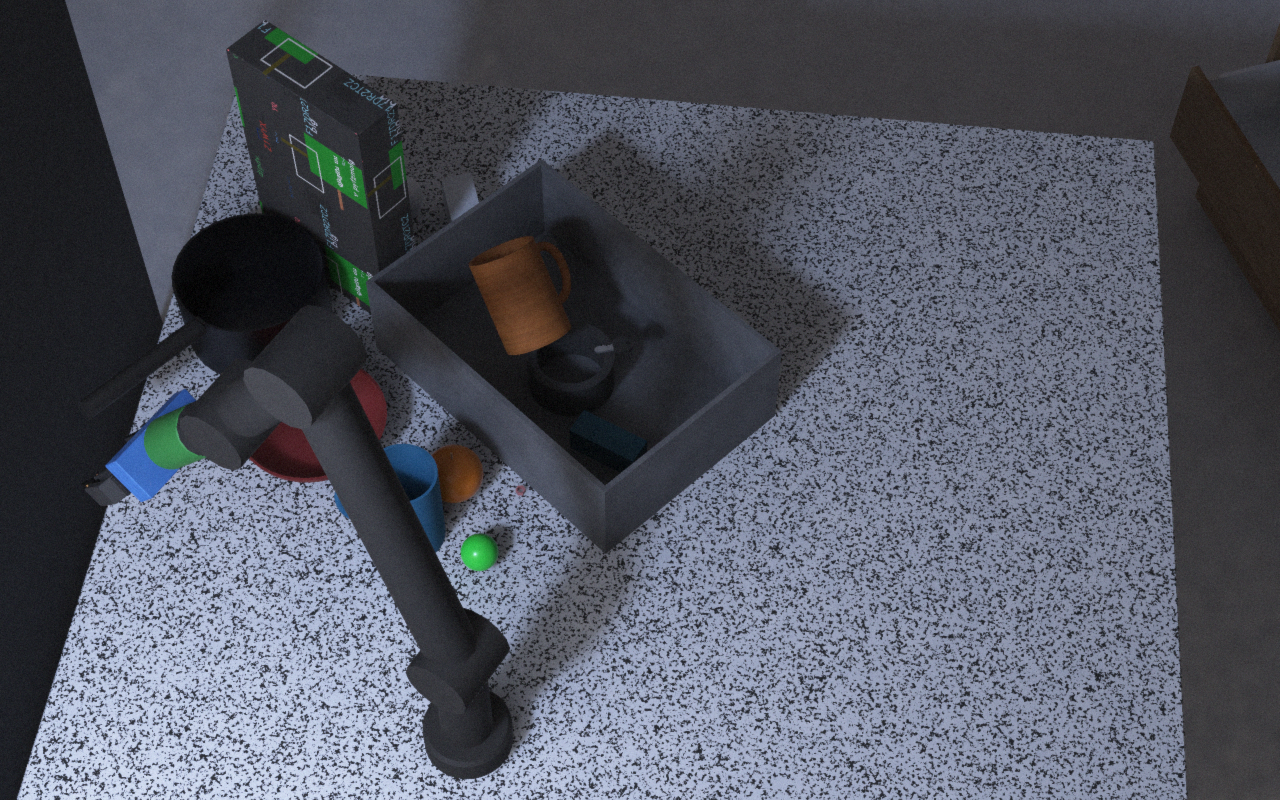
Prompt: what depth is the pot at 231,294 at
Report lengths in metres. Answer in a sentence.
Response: The z-distance from the camera to the pot at 231,294 is 2.36 m.

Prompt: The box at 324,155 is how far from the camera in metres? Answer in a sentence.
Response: The distance from the camera to the box at 324,155 comes out to 2.16 m.

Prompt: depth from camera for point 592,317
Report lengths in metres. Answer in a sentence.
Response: From where the picture was taken, point 592,317 is about 2.35 m away.

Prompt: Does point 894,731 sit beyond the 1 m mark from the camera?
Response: yes

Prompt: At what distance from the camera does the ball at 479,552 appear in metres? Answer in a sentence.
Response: Seen from the camera, the ball at 479,552 lies at a depth of 2.12 m.

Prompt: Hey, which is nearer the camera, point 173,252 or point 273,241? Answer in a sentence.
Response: Of point 273,241 and point 173,252, the one nearer the lens is point 273,241.

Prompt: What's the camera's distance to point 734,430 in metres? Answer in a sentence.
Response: From the look of it, point 734,430 is 2.21 m from the camera.

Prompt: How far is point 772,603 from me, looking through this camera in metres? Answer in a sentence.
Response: Seen from the camera, point 772,603 lies at a depth of 2.13 m.

